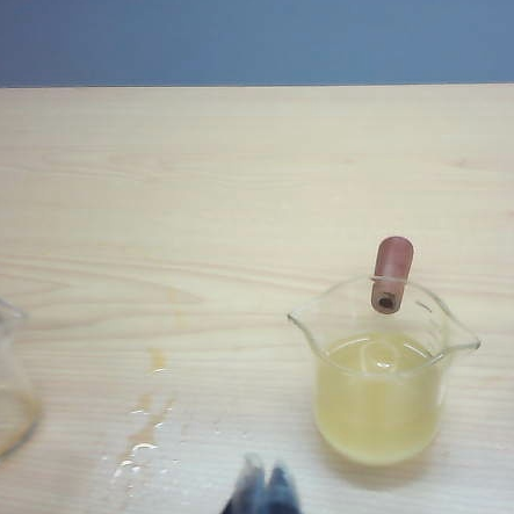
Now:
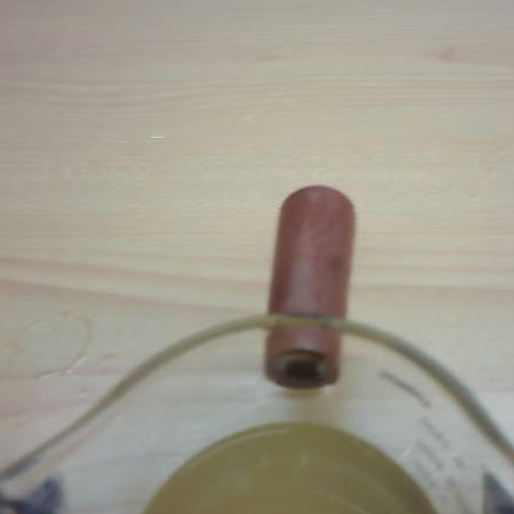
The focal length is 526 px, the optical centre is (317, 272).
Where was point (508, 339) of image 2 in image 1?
[467, 312]
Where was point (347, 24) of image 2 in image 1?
[399, 140]
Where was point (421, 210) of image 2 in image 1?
[432, 252]
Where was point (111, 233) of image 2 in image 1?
[267, 256]
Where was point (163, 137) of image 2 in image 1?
[288, 207]
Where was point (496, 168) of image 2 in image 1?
[478, 232]
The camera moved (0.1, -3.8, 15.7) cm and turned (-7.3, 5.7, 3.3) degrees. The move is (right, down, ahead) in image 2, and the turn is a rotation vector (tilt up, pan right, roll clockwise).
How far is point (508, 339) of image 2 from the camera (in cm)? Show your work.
Match in image 1: (467, 312)
Lens distortion: small
Without the rotation = (467, 312) rotated by (7.3, -5.7, -3.3) degrees = (412, 238)
Shift in y = 238 − 339 = -101 px
Pixels from centre = 238 − 272 = -34 px
Depth = (focal length × move down − pixels from centre × move ahead) / shift = (526 × (-3.8) − (-34) × 15.7) / (-101) = (-1998.8 − (-533.8)) / (-101) = -1465 / (-101) = 14.5 cm
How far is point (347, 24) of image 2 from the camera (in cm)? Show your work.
Match in image 1: (399, 140)
Lens distortion: small
Without the rotation = (399, 140) rotated by (7.3, -5.7, -3.3) degrees = (338, 65)
Shift in y = 65 − 24 = 41 px
Pixels from centre = 65 − 272 = -207 px
Depth = (focal length × move down − pixels from centre × move ahead) / shift = (526 × (-3.8) − (-207) × 15.7) / 41 = (-1998.8 − (-3249.9)) / 41 = 1251.1 / 41 = 30.5 cm
